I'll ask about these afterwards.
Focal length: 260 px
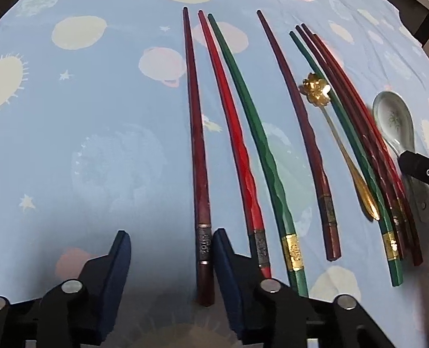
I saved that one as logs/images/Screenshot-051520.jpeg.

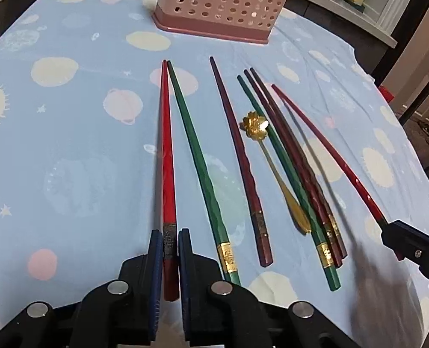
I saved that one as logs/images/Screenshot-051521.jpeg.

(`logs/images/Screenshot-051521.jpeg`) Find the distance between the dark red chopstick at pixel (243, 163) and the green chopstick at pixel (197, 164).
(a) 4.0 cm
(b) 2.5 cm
(a)
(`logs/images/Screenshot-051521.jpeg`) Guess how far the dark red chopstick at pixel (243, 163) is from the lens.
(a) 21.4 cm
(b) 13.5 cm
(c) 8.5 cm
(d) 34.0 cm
(a)
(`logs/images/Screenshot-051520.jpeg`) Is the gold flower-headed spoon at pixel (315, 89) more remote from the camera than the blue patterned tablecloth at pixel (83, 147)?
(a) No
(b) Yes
(b)
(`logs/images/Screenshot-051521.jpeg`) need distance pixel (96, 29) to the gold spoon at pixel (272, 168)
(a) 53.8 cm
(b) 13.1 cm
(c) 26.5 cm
(c)
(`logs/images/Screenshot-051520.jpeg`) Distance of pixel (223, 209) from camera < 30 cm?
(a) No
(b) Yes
(b)
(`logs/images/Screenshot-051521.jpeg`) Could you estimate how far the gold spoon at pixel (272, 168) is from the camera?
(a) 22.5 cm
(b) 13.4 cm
(a)
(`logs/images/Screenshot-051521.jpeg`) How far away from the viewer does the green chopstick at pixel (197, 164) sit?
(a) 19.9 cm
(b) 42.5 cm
(a)
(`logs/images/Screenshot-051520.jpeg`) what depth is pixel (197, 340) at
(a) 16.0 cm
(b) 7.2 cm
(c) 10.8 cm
(c)
